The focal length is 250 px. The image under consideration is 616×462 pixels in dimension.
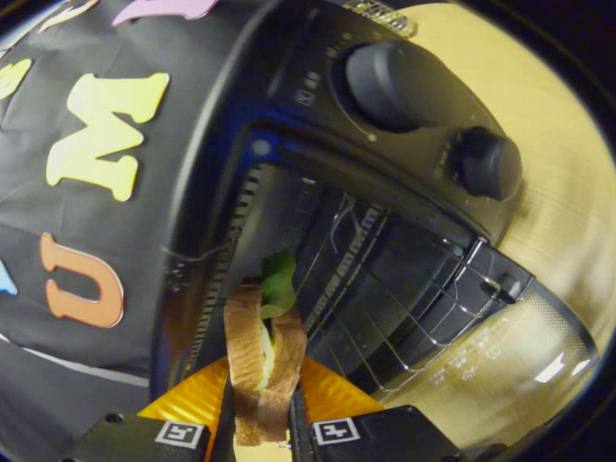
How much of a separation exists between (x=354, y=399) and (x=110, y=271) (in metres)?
0.616

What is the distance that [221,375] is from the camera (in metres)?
0.099

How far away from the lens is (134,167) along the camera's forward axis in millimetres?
419

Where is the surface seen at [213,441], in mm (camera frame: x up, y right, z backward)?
(-82, -28, -53)

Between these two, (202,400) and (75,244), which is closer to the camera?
(202,400)

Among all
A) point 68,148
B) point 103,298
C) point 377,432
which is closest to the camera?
point 377,432

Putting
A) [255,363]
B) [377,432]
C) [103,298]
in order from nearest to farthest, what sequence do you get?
[377,432], [255,363], [103,298]

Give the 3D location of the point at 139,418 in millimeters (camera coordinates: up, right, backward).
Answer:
(-73, -54, -48)

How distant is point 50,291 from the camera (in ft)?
1.388

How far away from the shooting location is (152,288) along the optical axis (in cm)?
49.6

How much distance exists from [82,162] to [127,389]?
787mm

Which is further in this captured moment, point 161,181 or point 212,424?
point 161,181

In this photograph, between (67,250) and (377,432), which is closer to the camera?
(377,432)

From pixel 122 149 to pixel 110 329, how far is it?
1.815ft

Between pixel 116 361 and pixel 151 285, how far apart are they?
0.396 m

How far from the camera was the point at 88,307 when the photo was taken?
467 mm

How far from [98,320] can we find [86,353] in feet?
0.695

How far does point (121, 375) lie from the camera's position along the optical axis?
1.773ft

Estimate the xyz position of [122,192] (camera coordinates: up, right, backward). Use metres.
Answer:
(0.108, -0.380, -0.428)

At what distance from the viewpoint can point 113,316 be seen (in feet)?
1.614

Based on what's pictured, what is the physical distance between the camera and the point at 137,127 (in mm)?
397

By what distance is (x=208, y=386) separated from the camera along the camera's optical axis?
0.088 metres

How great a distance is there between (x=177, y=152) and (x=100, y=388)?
2.773ft
